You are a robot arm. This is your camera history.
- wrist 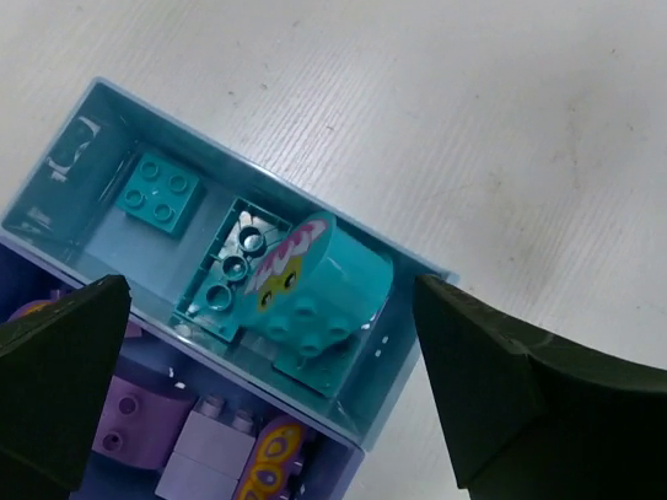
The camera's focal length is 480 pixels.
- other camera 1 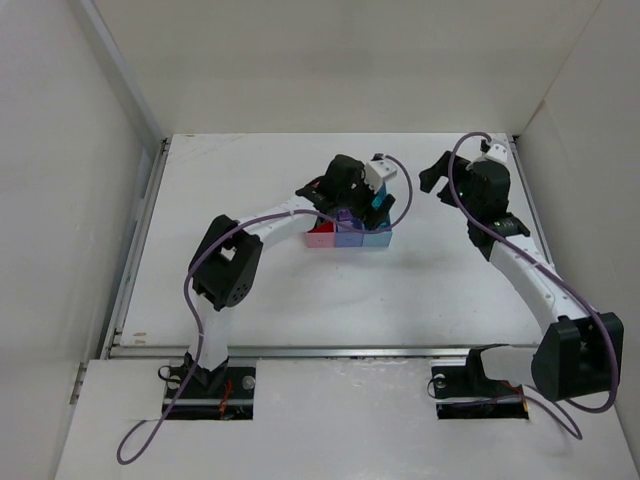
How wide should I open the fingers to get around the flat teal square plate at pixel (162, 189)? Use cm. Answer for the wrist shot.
3.4 cm
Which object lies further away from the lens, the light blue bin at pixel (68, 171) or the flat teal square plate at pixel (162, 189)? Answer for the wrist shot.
the flat teal square plate
